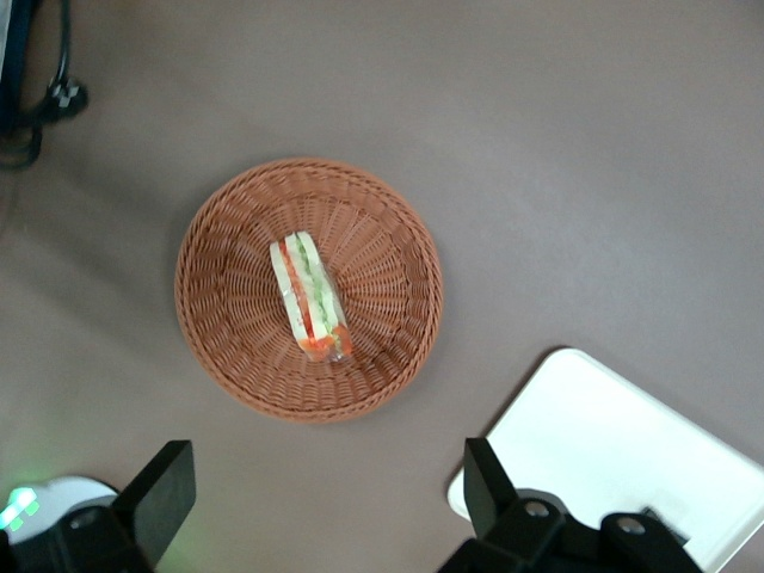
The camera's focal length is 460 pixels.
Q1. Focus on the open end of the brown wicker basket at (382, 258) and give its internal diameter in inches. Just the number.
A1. 10.7

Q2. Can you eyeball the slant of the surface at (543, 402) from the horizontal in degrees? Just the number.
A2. 1

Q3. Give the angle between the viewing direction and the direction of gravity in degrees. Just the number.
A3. 11

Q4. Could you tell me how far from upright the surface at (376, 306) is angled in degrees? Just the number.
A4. 85

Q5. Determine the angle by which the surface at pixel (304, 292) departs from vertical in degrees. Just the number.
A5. 36

